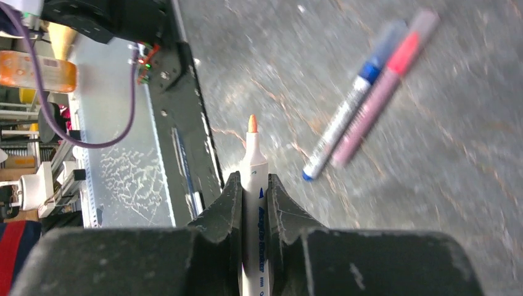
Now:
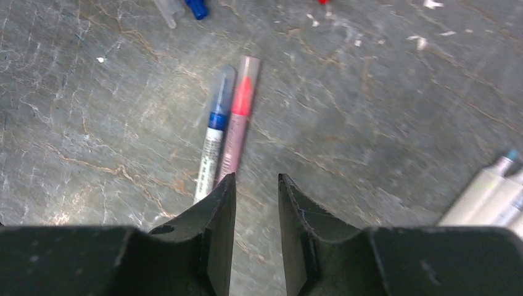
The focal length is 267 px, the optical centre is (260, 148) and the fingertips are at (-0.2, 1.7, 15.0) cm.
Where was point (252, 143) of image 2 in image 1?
[396, 103]
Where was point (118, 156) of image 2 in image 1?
[282, 86]
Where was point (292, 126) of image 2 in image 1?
[450, 98]
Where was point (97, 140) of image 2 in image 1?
[274, 71]
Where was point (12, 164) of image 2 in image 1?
[225, 77]
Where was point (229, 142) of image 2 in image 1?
[372, 95]
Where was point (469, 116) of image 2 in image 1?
out of view
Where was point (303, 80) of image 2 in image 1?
[489, 47]
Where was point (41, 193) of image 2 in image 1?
[231, 101]
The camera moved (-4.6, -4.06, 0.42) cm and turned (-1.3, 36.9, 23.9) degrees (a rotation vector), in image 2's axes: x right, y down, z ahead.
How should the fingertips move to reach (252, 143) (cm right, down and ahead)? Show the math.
In image 1: (396, 103)
Lens distortion: small
With the camera's turn undone = (396, 103) rotated by (1.3, -36.9, -23.9) degrees = (190, 87)
Disparity in x = 190 - 252 = -62 px
Pixels from centre = 190 - 260 = -70 px
Depth = (focal length × move right - pixels from centre × move ahead) / disparity = (267 × (-4.6) - (-70) × 0.42) / (-62) = (-1228.2 - (-29.4)) / (-62) = -1198.8 / (-62) = 19.3 cm
Right of the camera = (x - centre x) × depth / focal length = (252 - 260) × 19.3 / 267 = -0.6 cm
Down from the camera = (y - centre y) × depth / focal length = (143 - 148) × 19.3 / 267 = -0.4 cm
Offset = (right, down, depth) - fingertips = (-0.6, -0.4, 19.3) - (-0.2, 1.7, 15.0) = (-0.4, -2.1, 4.3) cm
Between the fingers? no
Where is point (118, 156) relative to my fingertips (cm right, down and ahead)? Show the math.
In image 1: (282, 86)
Lens distortion: small
With the camera's turn undone = (282, 86) rotated by (1.3, -36.9, -23.9) degrees = (59, 103)
Disparity in x = 59 - 118 = -59 px
Pixels from centre = 59 - 260 = -201 px
Depth = (focal length × move right - pixels from centre × move ahead) / disparity = (267 × (-4.6) - (-201) × 0.42) / (-59) = (-1228.2 - (-84.42)) / (-59) = -1143.78 / (-59) = 19.4 cm
Right of the camera = (x - centre x) × depth / focal length = (118 - 260) × 19.4 / 267 = -10.3 cm
Down from the camera = (y - centre y) × depth / focal length = (156 - 148) × 19.4 / 267 = 0.6 cm
Offset = (right, down, depth) - fingertips = (-10.3, 0.6, 19.4) - (-0.2, 1.7, 15.0) = (-10.1, -1.1, 4.4) cm
Between the fingers? no
